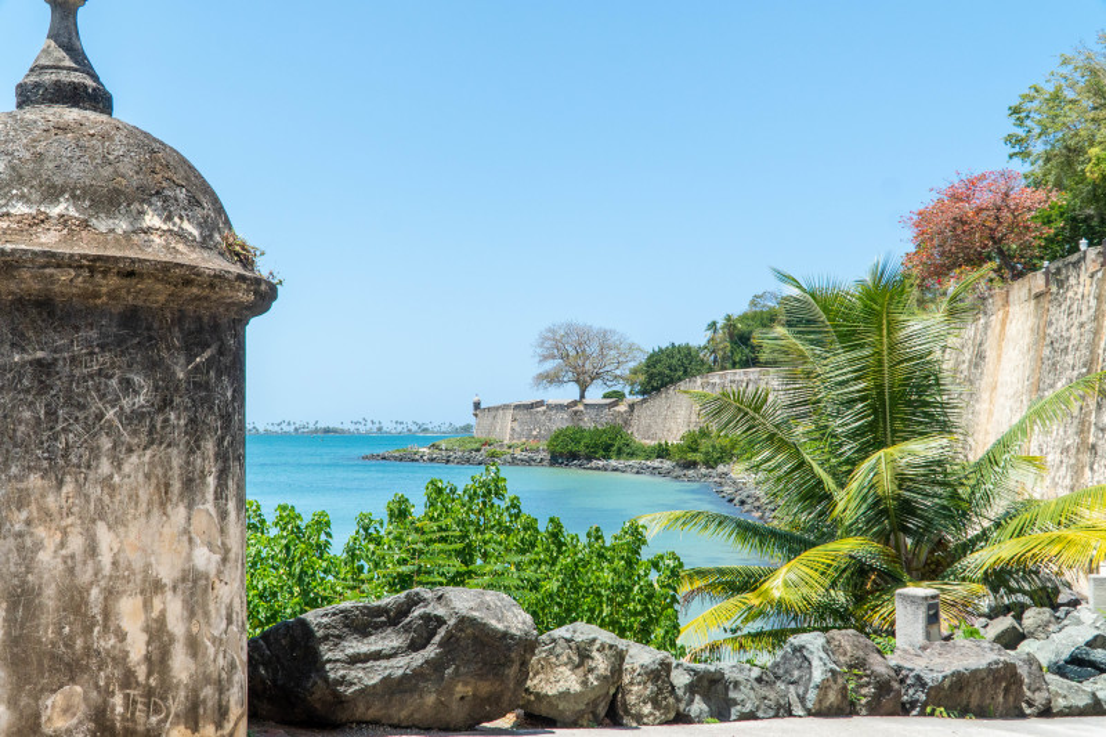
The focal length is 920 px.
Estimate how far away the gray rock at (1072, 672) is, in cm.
677.0
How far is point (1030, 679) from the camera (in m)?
5.715
